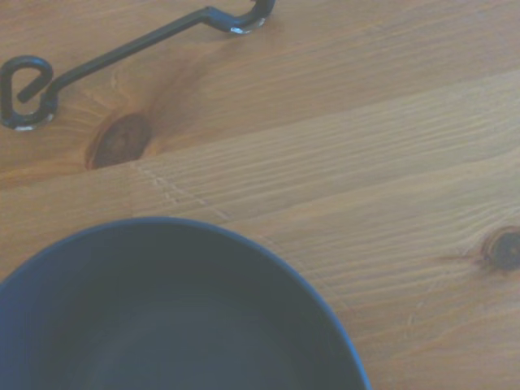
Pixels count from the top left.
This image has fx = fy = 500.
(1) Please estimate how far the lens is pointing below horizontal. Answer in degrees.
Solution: 74
